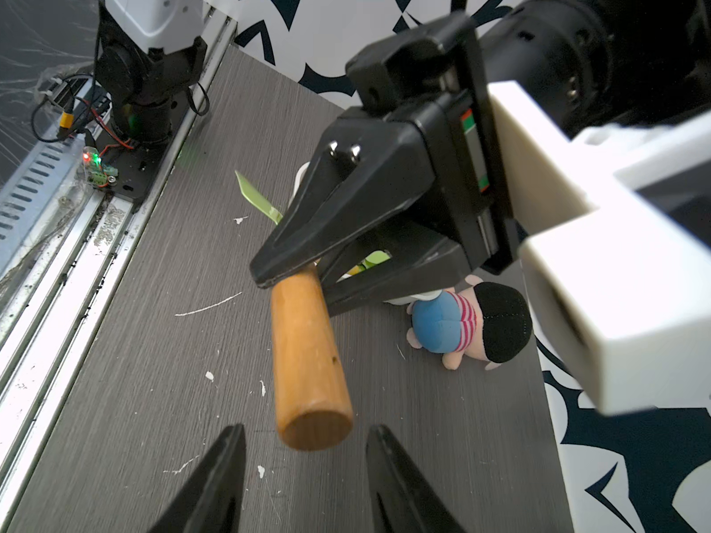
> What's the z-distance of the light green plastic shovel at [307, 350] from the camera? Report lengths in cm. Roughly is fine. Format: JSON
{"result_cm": 9}
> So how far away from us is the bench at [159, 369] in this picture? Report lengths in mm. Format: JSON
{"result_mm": 277}
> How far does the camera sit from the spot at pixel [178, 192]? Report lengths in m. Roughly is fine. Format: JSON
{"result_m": 0.36}
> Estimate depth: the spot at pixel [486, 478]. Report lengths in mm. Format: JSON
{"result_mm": 443}
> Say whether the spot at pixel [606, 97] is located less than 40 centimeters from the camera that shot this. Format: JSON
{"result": true}
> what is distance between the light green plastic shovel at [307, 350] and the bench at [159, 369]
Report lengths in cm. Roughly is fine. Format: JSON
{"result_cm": 27}
